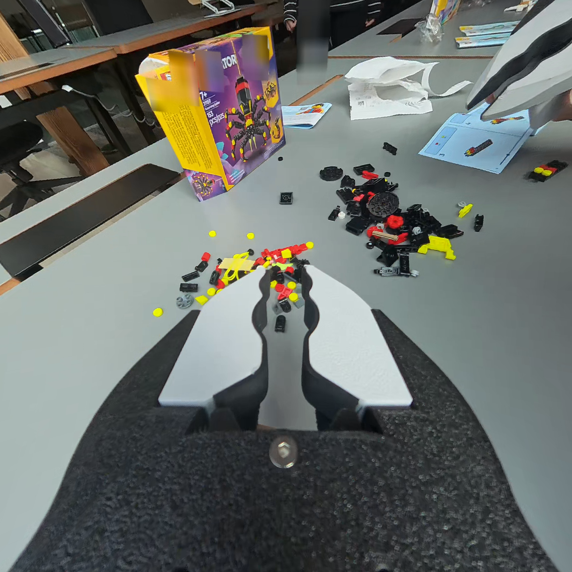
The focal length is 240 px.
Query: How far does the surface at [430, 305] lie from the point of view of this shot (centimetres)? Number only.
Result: 19.9
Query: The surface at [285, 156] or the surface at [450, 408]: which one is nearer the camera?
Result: surface at [450, 408]
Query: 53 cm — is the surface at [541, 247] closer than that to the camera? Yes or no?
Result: yes
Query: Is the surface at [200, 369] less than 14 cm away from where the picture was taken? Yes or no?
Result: yes
